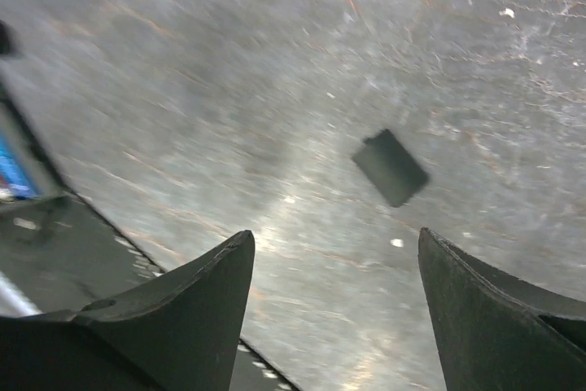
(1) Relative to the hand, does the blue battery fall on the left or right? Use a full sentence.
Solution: The lateral correction needed for the blue battery is to the left.
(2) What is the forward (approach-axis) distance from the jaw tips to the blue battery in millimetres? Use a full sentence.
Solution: The forward offset of the blue battery from the gripper's fingertips along the gripper's pointing direction is 26 millimetres.
